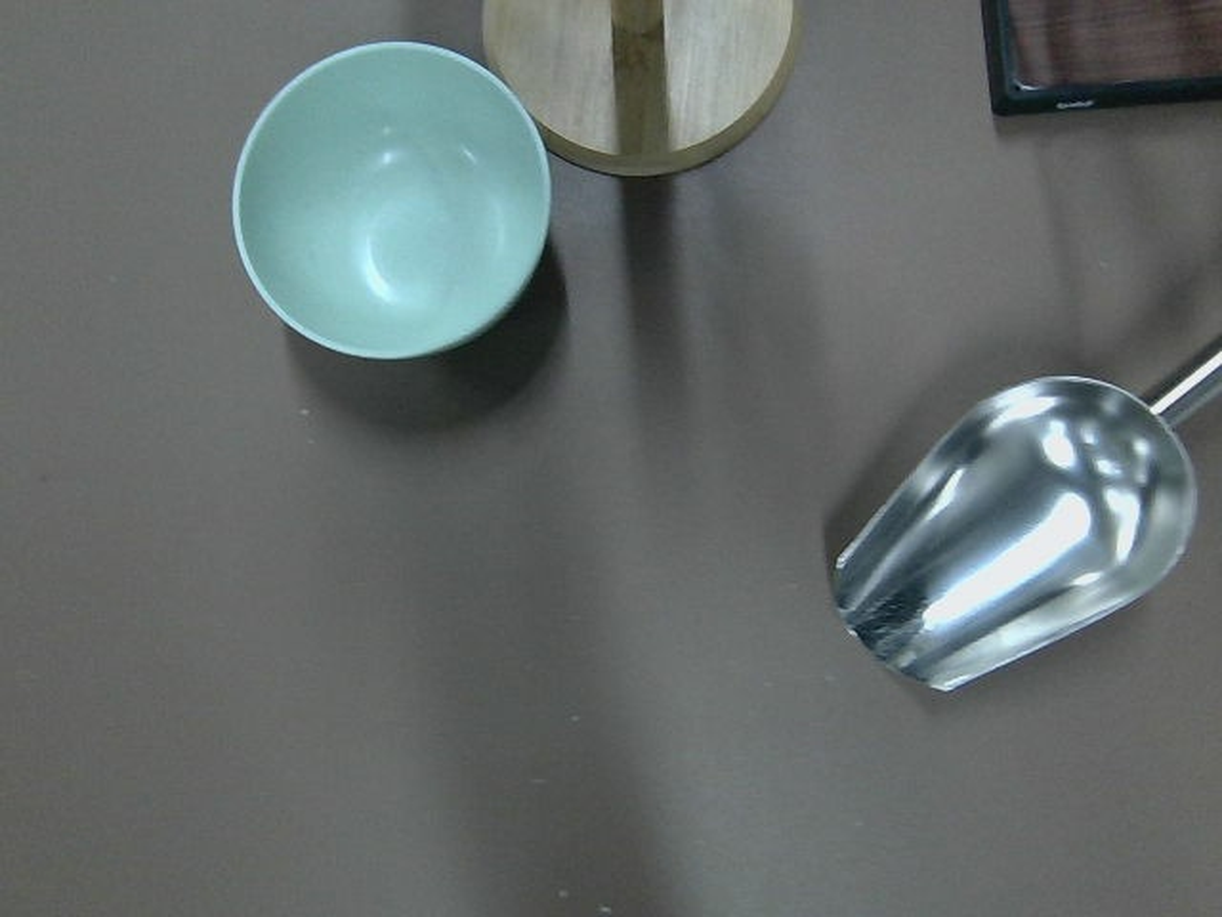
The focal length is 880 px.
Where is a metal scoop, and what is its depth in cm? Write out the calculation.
Location: (1051, 511)
Edges: (839, 607), (1179, 443)
Size in pixels = sqrt((1179 - 839)^2 + (607 - 443)^2) = 377 px
Physical size ≈ 14.7 cm
Depth = focal length * physical size / size in pixels = 880 * 14.7 / 377 = 34.3 cm
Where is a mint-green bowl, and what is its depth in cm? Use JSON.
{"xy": [392, 186], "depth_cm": 41.2}
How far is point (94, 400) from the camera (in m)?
0.42
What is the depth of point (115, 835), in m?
0.41
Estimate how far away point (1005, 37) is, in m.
0.40
